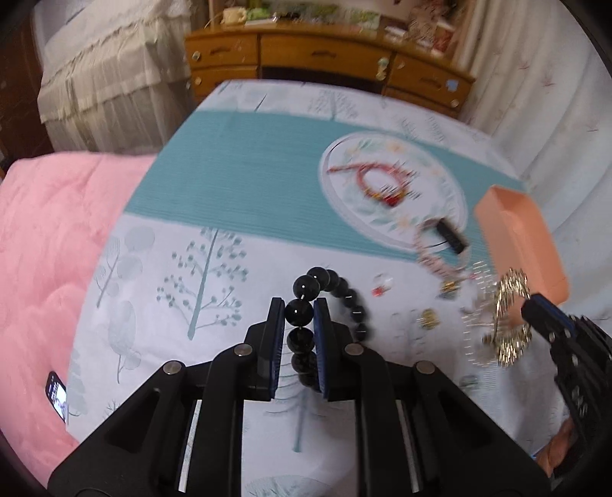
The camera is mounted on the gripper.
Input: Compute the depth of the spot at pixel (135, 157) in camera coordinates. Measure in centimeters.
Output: 47 cm
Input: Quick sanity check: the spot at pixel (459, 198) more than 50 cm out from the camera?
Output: Nope
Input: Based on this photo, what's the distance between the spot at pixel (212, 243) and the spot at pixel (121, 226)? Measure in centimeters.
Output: 13 cm
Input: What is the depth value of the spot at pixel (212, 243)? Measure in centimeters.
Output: 22 cm
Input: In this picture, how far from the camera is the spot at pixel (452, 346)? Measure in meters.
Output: 0.17 m
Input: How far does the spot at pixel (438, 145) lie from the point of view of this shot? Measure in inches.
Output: 13 in
